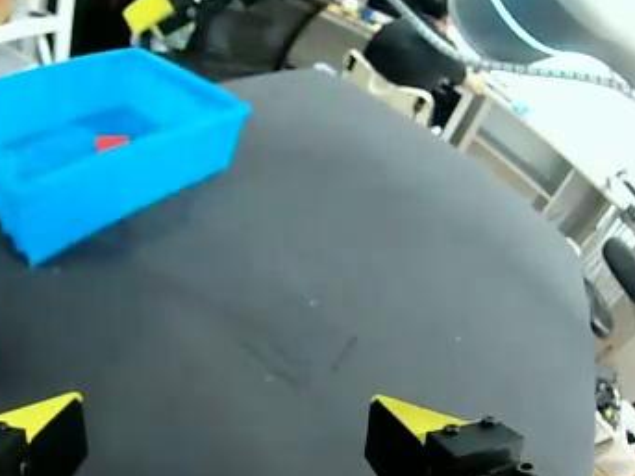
<question>Which one is more in the foreground, pixel (39, 345) or pixel (393, 230)?</question>
<answer>pixel (39, 345)</answer>
<question>How far off is pixel (304, 269) from whoever took this picture? (Unit: centimeters) Digits only.</question>
<answer>32.2</answer>
<question>Check whether the distance from the camera to pixel (454, 321) is below 54cm. Reply YES or NO.</question>
<answer>YES</answer>
<question>Would you say pixel (291, 28) sits under 280cm away from the camera? Reply YES or NO.</question>
<answer>YES</answer>
<question>What's the camera depth reading for pixel (530, 113)? (Unit: centimeters) Digits only.</question>
<answer>227.7</answer>
